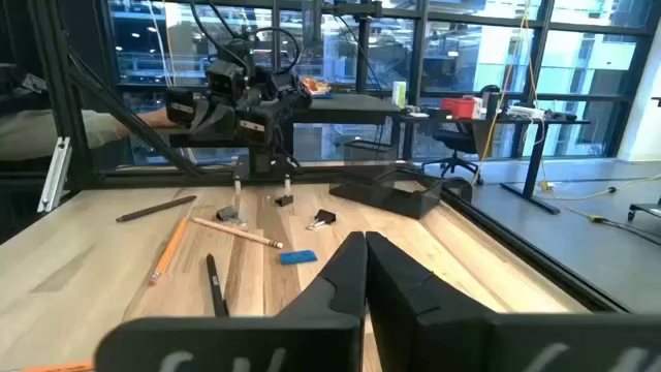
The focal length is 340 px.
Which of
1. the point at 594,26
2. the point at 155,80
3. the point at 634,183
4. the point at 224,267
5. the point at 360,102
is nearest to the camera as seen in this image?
the point at 224,267

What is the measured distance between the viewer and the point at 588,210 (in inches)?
110.38

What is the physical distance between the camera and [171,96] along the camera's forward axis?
1.852 feet

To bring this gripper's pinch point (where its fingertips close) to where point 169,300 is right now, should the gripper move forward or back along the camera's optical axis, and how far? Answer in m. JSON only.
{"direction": "forward", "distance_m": 0.262}

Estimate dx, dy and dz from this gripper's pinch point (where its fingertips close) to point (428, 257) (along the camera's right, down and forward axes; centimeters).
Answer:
(11.8, 8.3, 36.6)

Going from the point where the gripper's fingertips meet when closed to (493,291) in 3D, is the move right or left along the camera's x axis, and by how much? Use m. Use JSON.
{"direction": "right", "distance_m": 0.179}

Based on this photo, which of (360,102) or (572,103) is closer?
(360,102)

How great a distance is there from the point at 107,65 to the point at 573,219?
4066mm

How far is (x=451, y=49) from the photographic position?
3.582 metres

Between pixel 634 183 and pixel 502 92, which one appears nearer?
pixel 502 92

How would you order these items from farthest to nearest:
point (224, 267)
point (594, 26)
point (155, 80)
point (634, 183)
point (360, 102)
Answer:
point (594, 26) > point (634, 183) > point (155, 80) > point (360, 102) > point (224, 267)

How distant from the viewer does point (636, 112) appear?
4.074m

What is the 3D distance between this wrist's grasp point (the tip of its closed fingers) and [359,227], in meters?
0.454

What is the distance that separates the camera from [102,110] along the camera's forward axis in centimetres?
62.9

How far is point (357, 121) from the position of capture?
1.046 meters

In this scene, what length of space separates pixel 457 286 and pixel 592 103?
4910 mm

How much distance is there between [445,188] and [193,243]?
0.486 meters

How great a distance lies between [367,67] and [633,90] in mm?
4584

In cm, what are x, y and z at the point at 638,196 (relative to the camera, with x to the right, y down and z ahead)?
(282.7, 10.3, 312.2)

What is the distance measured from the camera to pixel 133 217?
21.82 inches

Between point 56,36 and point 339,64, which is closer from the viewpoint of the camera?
point 56,36

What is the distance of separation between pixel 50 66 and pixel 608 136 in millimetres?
5501

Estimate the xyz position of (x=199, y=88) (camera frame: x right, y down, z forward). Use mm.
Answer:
(-237, -168, 576)

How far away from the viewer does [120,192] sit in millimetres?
660

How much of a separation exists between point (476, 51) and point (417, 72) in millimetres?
767

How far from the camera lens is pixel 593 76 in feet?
13.301

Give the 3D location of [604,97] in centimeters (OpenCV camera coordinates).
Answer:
(328.1, -108.5, 408.6)
